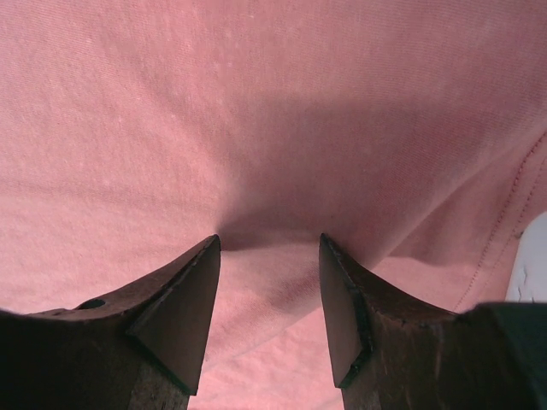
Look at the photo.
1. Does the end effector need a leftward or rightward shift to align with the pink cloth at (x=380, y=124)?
Right.
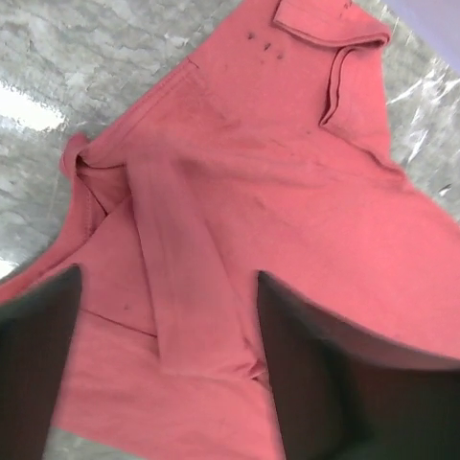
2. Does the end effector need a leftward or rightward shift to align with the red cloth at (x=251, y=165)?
Right.
